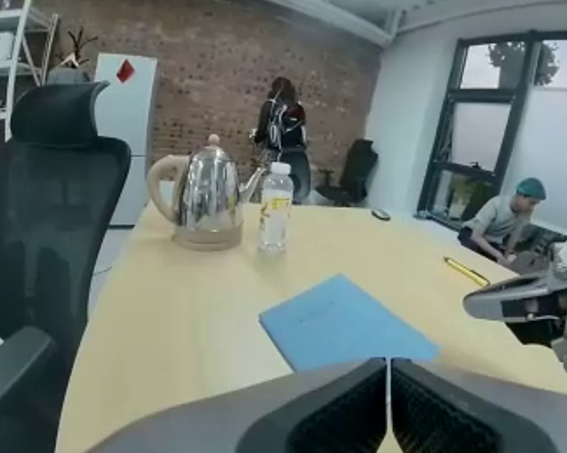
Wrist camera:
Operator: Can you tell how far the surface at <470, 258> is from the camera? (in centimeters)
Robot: The depth is 68 centimeters.
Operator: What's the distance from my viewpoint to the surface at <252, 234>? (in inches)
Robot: It's 28 inches away.
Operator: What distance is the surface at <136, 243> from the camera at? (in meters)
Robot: Roughly 0.60 meters.
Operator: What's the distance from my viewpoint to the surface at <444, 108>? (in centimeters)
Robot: Somewhere near 250 centimeters.
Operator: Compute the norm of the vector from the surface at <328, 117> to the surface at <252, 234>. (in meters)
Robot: About 3.08 meters.
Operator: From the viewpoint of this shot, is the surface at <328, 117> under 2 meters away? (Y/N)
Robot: N
